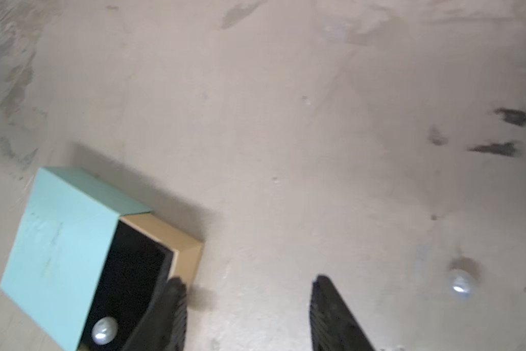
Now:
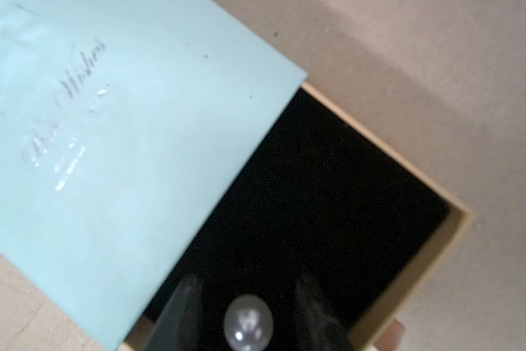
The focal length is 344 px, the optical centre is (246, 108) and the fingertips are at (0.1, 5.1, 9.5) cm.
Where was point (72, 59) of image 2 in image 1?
[53, 231]
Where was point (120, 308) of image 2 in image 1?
[73, 332]
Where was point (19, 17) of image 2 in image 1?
[38, 220]
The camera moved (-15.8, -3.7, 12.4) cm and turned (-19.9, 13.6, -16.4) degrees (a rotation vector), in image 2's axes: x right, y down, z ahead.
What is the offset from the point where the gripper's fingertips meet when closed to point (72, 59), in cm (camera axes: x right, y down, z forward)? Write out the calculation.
Same point in image 1: (53, 231)
Lens distortion: small
Corrected for the turn = (53, 231) rotated by (19.9, -13.6, 16.4) degrees = (-78, 39)
Parallax in x = -78 - 72 = -150 px
Pixels from centre = -78 - 246 = -324 px
Depth = (focal length * move right - pixels from centre * move ahead) / parallax = (344 * (-15.8) - (-324) * 12.4) / (-150) = (-5435.2 - (-4017.6)) / (-150) = -1417.6 / (-150) = 9.5 cm
Right of the camera = (x - centre x) * depth / focal length = (72 - 246) * 9.5 / 344 = -4.8 cm
Down from the camera = (y - centre y) * depth / focal length = (59 - 108) * 9.5 / 344 = -1.4 cm
Offset = (right, down, depth) - fingertips = (-4.8, -1.4, 9.5) - (0.1, 5.1, 9.5) = (-4.9, -6.5, 0.0) cm
Between the fingers? no
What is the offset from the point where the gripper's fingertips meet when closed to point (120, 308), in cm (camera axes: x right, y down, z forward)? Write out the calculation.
Same point in image 1: (73, 332)
Lens distortion: small
Corrected for the turn = (73, 332) rotated by (19.9, -13.6, 16.4) degrees = (-56, 145)
Parallax in x = -56 - 120 = -176 px
Pixels from centre = -56 - 246 = -302 px
Depth = (focal length * move right - pixels from centre * move ahead) / parallax = (344 * (-15.8) - (-302) * 12.4) / (-176) = (-5435.2 - (-3744.8)) / (-176) = -1690.4 / (-176) = 9.6 cm
Right of the camera ~ -3.6 cm
Down from the camera ~ 5.3 cm
Offset = (right, down, depth) - fingertips = (-3.6, 5.3, 9.6) - (0.1, 5.1, 9.5) = (-3.7, 0.2, 0.1) cm
Between the fingers? maybe
